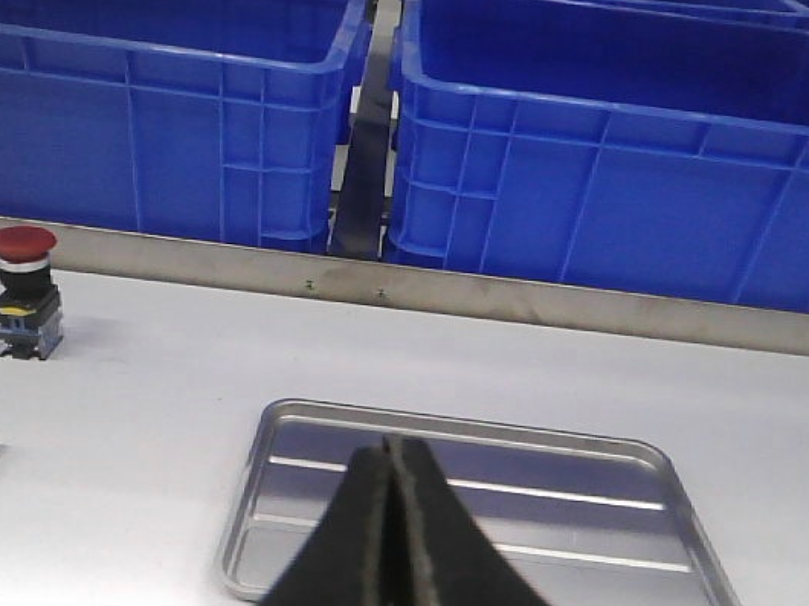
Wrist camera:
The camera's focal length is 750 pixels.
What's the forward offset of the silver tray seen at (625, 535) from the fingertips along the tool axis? ~22.3 cm
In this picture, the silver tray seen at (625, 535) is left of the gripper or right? right
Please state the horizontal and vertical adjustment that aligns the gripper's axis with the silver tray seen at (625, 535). right 12.2 cm, down 18.0 cm
